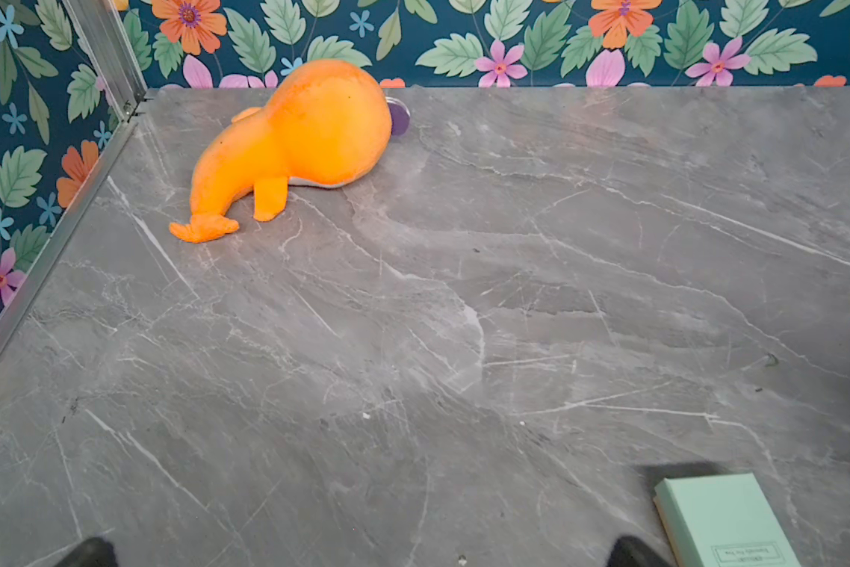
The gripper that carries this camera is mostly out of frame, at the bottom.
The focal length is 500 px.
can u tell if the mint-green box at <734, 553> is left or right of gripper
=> right
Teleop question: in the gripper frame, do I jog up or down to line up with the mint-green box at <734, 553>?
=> down
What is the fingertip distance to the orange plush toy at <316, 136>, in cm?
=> about 38.5 centimetres
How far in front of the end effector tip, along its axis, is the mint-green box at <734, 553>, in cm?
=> about 11.3 centimetres
